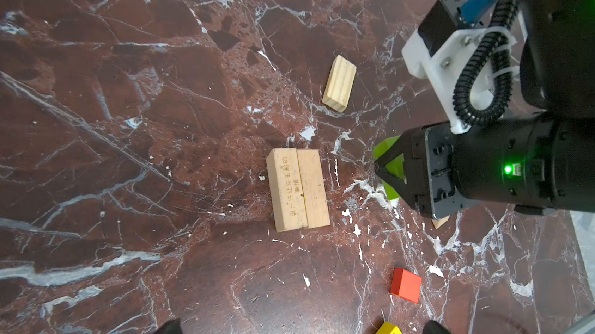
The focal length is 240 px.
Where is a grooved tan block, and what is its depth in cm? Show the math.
Pixel: (342, 73)
Edge pixels: (332, 108), (347, 60)
Size in the image = √((347 - 332)² + (108 - 60)²) = 50 px
Real size ≈ 6.4 cm
Distance from the camera = focal length × real size / size in the image = 240 × 6.4 / 50 = 30.7 cm
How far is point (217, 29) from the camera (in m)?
0.260
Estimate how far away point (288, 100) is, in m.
0.279
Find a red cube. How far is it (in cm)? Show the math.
Pixel: (406, 287)
Edge pixels: (392, 280), (420, 289)
Size in the image = √((420 - 392)² + (289 - 280)²) = 29 px
Real size ≈ 3.5 cm
Distance from the camera = focal length × real size / size in the image = 240 × 3.5 / 29 = 29.0 cm
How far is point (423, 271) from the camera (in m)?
0.315
